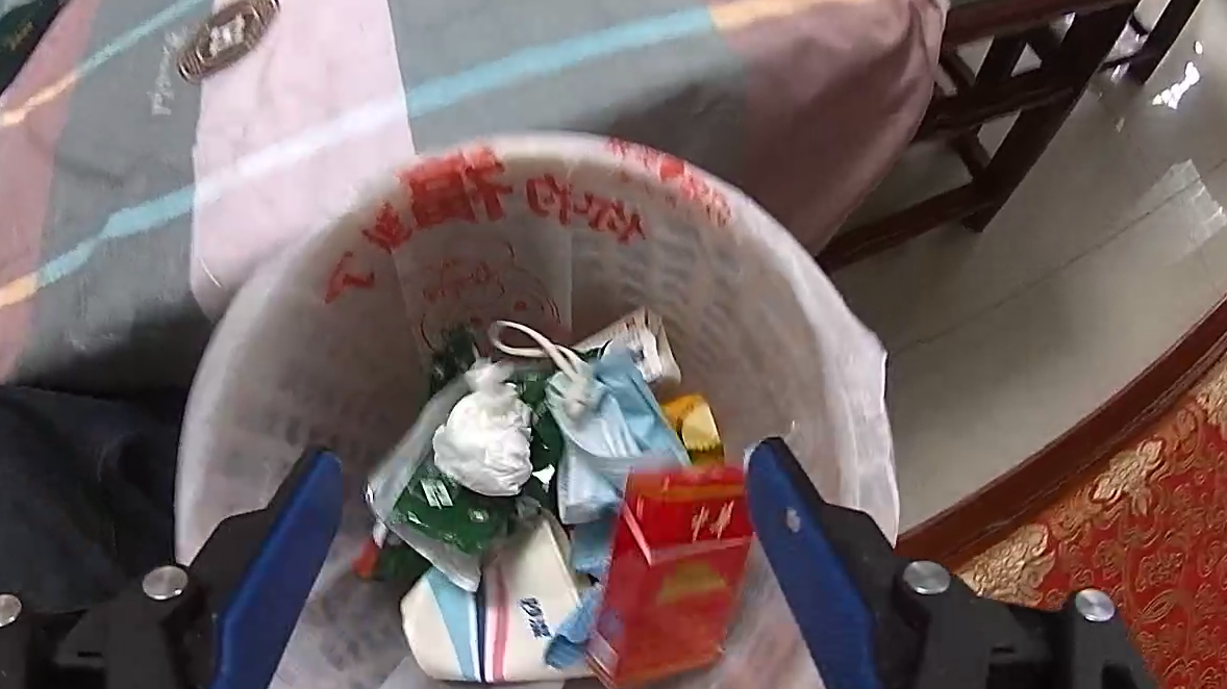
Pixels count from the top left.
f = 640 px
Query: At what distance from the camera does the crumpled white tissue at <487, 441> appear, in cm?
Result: 25.8 cm
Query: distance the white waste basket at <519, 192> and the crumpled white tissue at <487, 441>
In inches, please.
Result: 4.2 in
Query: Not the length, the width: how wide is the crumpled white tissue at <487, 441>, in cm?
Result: 4.1 cm
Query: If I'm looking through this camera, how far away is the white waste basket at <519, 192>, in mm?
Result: 278 mm
